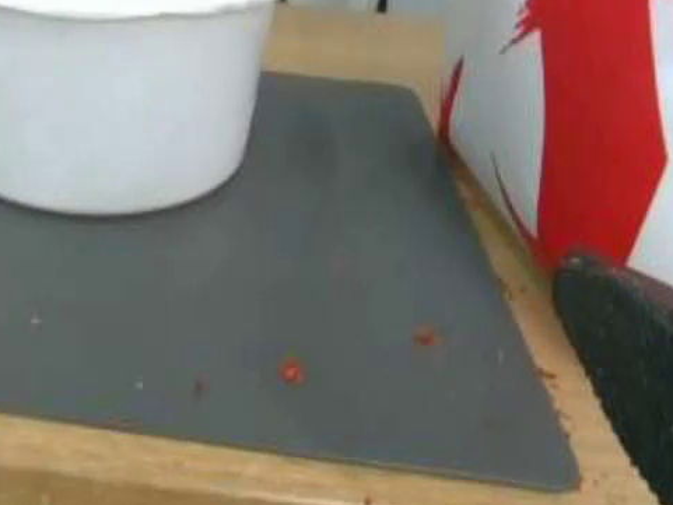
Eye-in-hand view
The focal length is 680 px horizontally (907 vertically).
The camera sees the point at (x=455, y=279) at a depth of 14 inches.
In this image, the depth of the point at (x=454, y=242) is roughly 16 inches.
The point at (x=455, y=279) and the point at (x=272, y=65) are 13 inches apart.
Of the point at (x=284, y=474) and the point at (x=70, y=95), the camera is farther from the point at (x=70, y=95).
